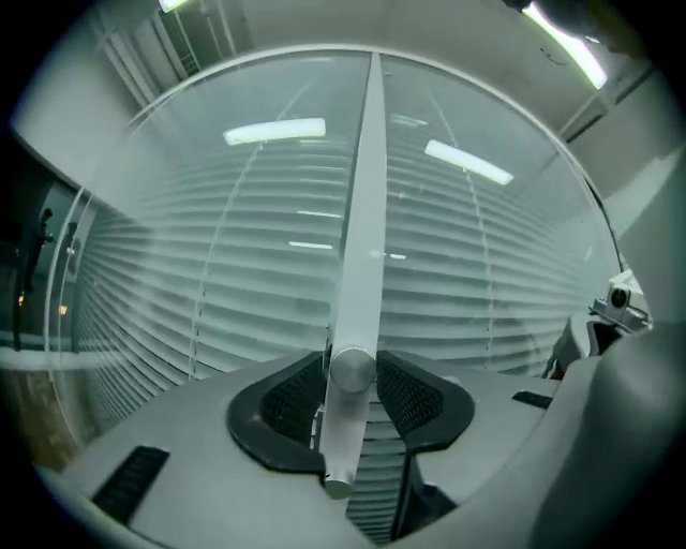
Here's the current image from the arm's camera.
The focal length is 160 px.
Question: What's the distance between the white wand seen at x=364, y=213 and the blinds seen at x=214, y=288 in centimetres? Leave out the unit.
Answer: 18.9

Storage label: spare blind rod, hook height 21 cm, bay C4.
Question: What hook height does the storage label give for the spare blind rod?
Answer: The label gives a hook height of 21 cm.

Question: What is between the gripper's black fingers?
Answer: A long white rod is between the gripper's fingers.

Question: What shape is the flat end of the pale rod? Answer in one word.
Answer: Round

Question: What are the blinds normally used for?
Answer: Blocking light and giving privacy

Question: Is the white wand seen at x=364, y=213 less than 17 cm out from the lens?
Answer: Yes

